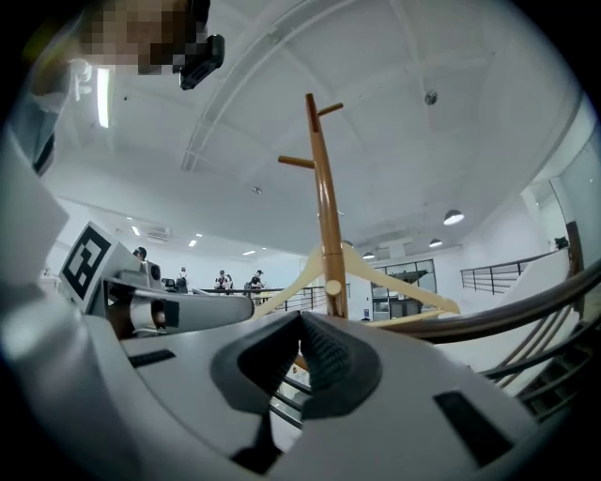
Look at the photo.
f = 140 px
- dist pixel (273,204) to the point at (327,216)? A rough figure will do.
- 3.8 m
- Guess how far pixel (389,170) is from the lens. A rough figure will do.
- 2.8 m
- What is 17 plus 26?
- 17 plus 26 is 43.
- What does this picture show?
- A fisheye view past a pair of dark gripper jaws shows a wooden stand with pegs and a pale hanger in a bright white indoor space with railings and a few people in the background.
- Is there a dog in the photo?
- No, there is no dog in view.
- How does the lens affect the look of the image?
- The wide fisheye lens bends straight lines and leaves the corners dark.
- How far does pixel (384,144) lie from the point of view of this shot? A rough figure will do.
- 2.2 m
- How far off is the point at (327,216) from whoever took this picture? A rough figure will do.
- 0.2 m
